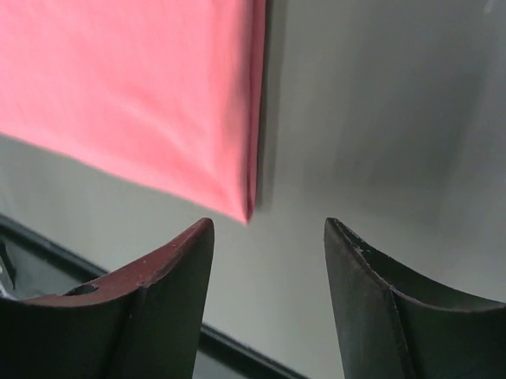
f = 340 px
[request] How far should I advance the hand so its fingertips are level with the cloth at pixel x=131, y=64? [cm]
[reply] ~7.6 cm.
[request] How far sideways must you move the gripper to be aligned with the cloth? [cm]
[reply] Left by 7.0 cm.
